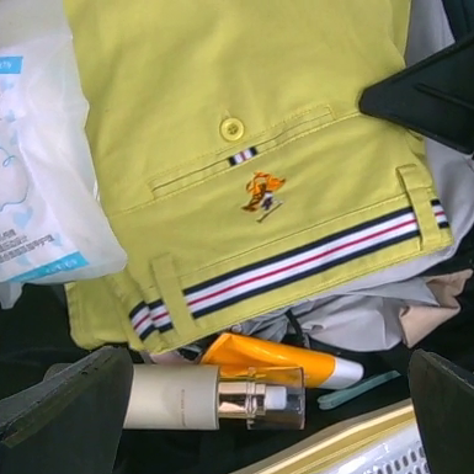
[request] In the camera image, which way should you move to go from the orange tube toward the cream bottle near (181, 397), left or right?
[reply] left
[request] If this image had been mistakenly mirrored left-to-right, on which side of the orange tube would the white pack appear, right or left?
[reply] right
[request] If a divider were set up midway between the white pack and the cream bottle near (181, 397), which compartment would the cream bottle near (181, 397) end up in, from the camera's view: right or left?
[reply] right
